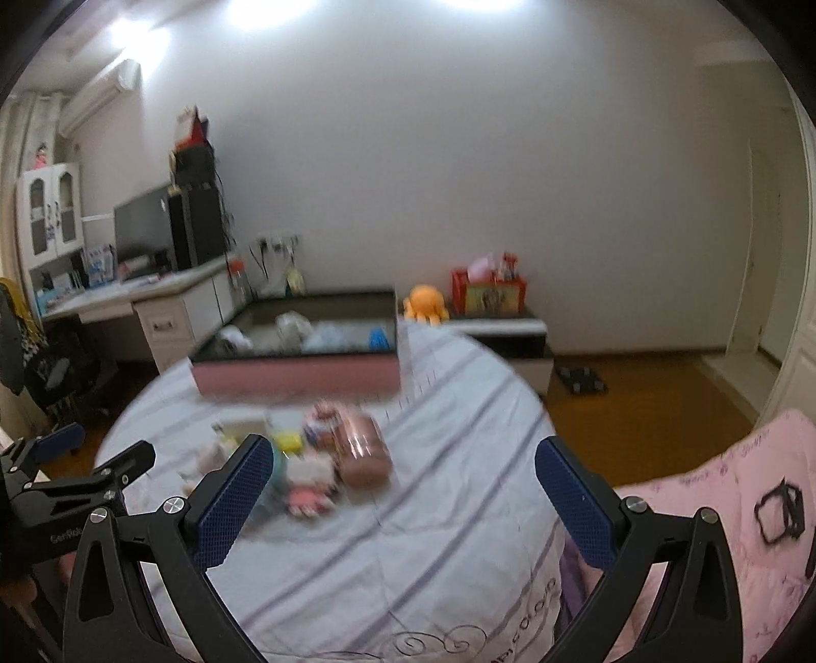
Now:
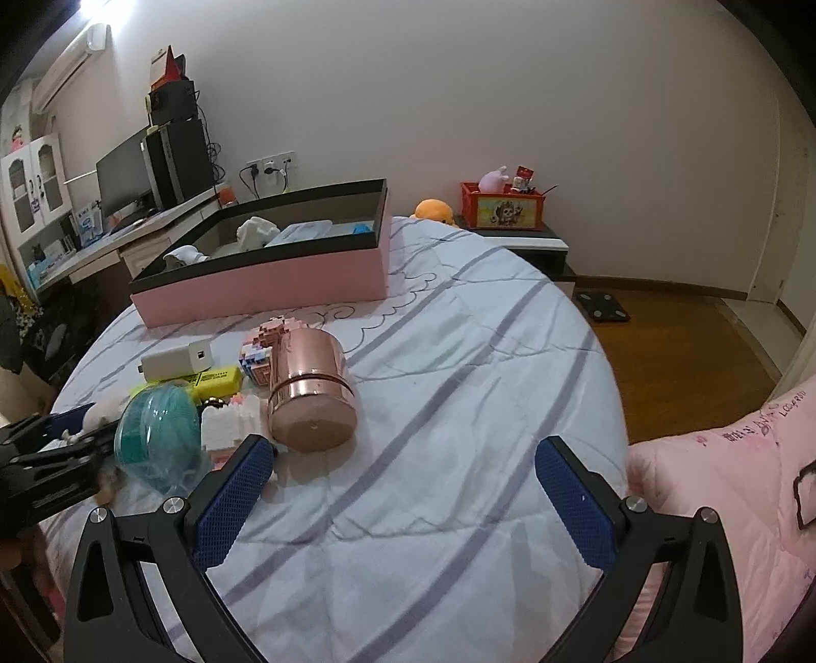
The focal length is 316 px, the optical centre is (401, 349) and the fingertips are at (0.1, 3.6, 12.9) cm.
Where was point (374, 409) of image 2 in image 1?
[399, 463]
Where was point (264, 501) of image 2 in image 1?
[333, 516]
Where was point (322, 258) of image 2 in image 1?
[358, 363]
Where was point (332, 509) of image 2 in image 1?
[379, 518]
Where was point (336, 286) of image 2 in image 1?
[364, 381]
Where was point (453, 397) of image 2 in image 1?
[448, 455]
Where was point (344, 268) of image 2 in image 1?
[373, 370]
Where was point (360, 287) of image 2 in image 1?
[383, 383]
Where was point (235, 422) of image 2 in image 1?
[318, 468]
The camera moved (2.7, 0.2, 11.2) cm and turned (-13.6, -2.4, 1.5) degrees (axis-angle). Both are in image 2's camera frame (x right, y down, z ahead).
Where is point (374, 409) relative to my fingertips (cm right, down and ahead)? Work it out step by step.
Match in image 1: (399, 463)
Lens distortion: small
With the camera's turn undone = (399, 463) rotated by (13.6, 2.4, -1.5) degrees = (414, 383)
Parallax in x = 414 − 374 = 40 px
Pixels from centre = 414 − 401 = 13 px
Depth = (focal length × move right − pixels from centre × move ahead) / parallax = (316 × 2.7 − 13 × 11.2) / 40 = (853.2 − 145.6) / 40 = 707.6 / 40 = 17.7 cm
Right of the camera = (x − centre x) × depth / focal length = (374 − 401) × 17.7 / 316 = -1.5 cm
Down from the camera = (y − centre y) × depth / focal length = (409 − 349) × 17.7 / 316 = 3.4 cm
Offset = (right, down, depth) − fingertips = (-1.5, 3.4, 17.7) − (0.1, 3.6, 12.9) = (-1.6, -0.2, 4.8) cm
Would closing now pinch that exact spot? no
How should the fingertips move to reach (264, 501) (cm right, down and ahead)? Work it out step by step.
Match in image 1: (333, 516)
Lens distortion: too large to triangulate
Depth by eye ≈ 13.0 cm
Right of the camera ≈ -6.6 cm
Down from the camera ≈ 7.4 cm
Offset = (right, down, depth) − fingertips = (-6.6, 7.4, 13.0) − (0.1, 3.6, 12.9) = (-6.7, 3.8, 0.1) cm
Would closing now pinch that exact spot? no
